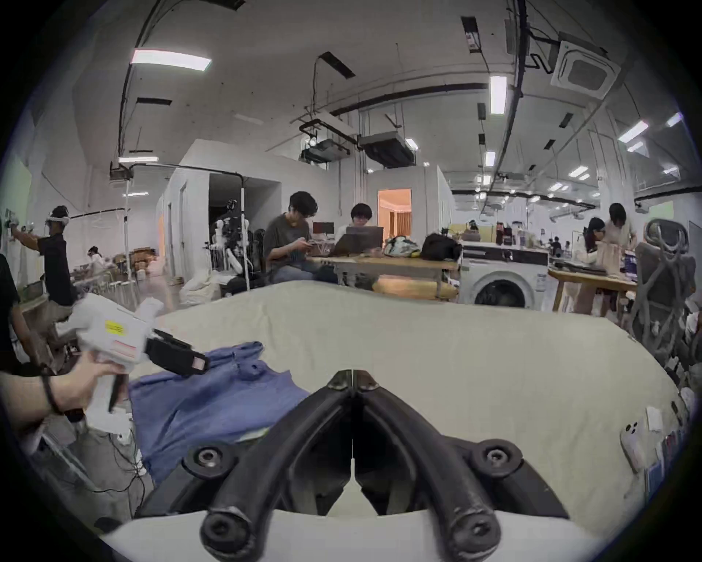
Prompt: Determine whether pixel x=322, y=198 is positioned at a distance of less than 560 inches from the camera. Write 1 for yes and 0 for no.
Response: 1

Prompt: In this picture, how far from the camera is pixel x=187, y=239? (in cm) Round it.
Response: About 329 centimeters.

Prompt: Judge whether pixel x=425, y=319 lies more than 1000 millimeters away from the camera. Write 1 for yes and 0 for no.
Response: 0

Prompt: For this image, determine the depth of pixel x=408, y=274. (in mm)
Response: About 1296 millimeters.

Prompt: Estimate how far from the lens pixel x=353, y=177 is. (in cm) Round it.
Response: About 593 centimeters.

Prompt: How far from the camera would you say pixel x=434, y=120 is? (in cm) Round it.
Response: About 530 centimeters.

